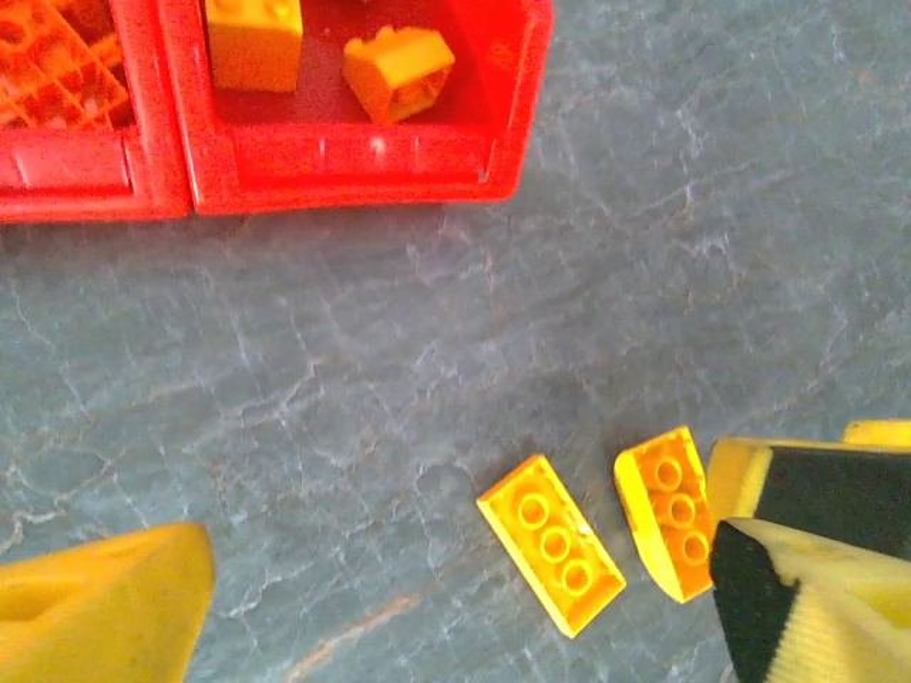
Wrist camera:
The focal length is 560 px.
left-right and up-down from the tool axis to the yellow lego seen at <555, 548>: Right 4.0 cm, then down 10.0 cm.
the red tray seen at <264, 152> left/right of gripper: Left.
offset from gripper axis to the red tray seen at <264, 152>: Left 6.3 cm, then up 4.8 cm.
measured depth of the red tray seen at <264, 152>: 18.3 cm.
